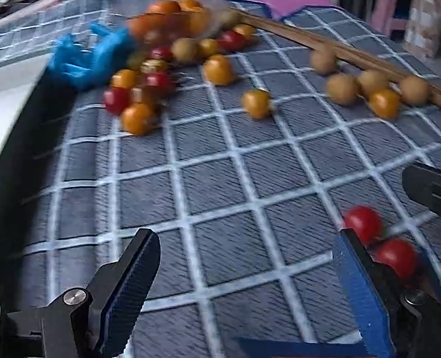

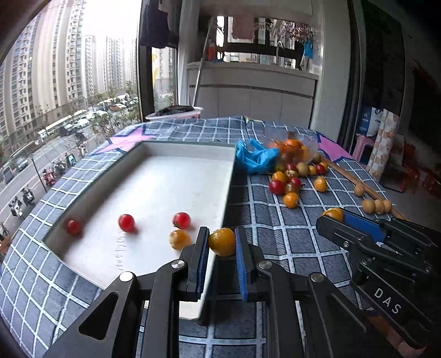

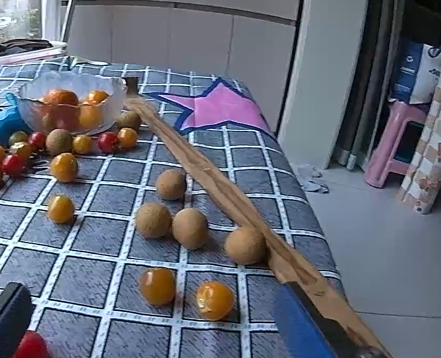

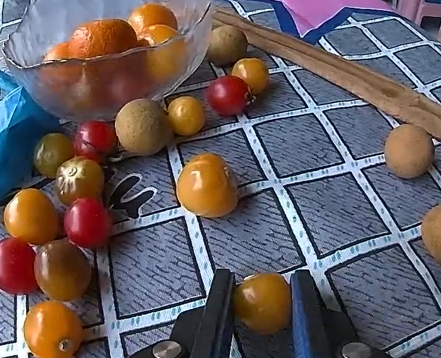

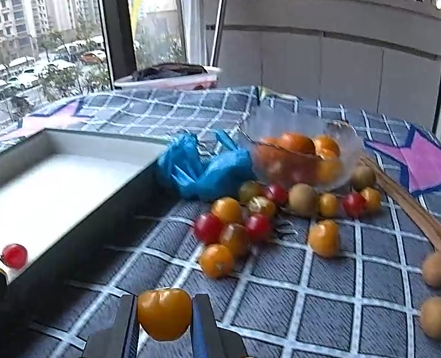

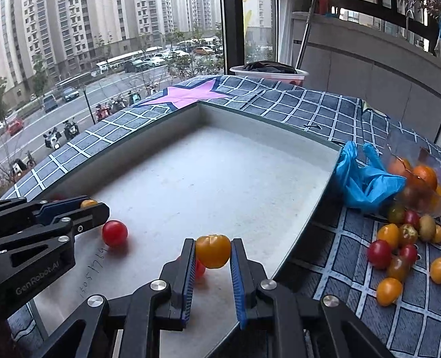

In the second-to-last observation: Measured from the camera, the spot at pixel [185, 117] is 495 mm away.
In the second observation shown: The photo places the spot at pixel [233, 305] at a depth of 122 mm.
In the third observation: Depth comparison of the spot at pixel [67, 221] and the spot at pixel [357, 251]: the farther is the spot at pixel [357, 251].
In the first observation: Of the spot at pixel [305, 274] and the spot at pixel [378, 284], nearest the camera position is the spot at pixel [378, 284].
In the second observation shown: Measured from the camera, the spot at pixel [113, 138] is 460 mm away.
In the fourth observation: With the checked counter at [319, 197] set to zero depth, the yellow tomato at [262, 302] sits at -46 mm.
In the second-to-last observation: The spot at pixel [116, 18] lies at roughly 1138 mm from the camera.
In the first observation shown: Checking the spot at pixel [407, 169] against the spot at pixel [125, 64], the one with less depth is the spot at pixel [407, 169].
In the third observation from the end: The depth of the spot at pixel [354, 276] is 128 mm.
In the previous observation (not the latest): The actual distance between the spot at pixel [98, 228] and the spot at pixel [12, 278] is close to 81 mm.
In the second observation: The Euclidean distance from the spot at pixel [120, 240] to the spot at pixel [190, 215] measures 94 mm.
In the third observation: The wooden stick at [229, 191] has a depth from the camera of 270 mm.
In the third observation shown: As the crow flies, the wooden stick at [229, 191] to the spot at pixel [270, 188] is 43 mm.
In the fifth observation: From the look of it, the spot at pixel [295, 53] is 1399 mm from the camera.
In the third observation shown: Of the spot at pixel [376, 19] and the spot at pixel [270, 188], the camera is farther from the spot at pixel [376, 19].
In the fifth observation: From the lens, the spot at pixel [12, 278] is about 151 mm away.
